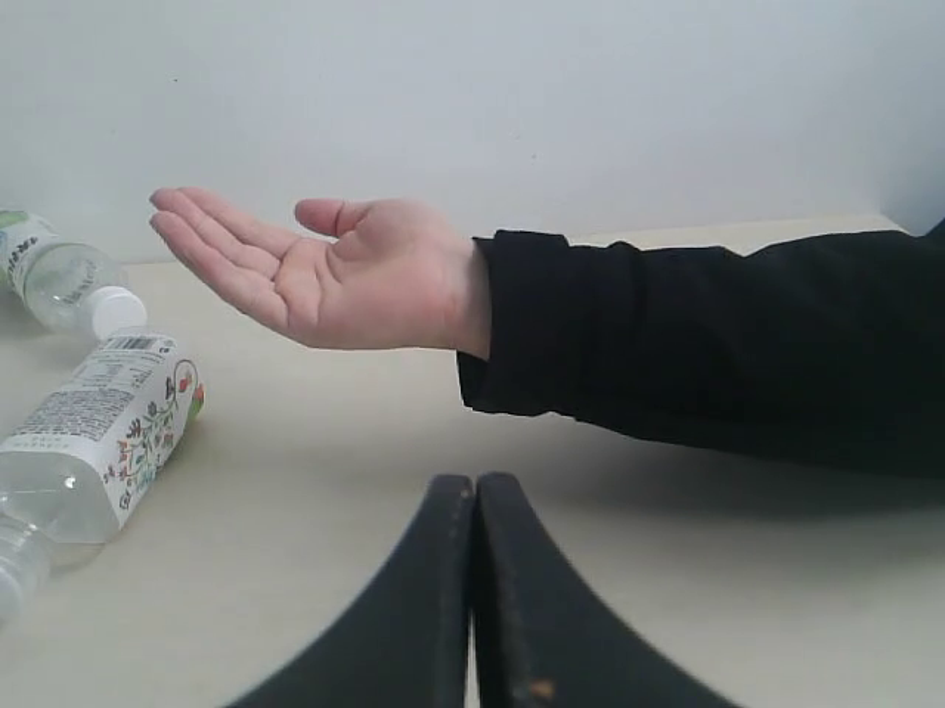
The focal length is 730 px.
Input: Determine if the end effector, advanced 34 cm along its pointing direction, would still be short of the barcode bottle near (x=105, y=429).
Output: Nope
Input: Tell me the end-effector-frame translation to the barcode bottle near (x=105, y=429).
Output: Left by 18.1 cm; down by 10.7 cm; forward by 22.9 cm
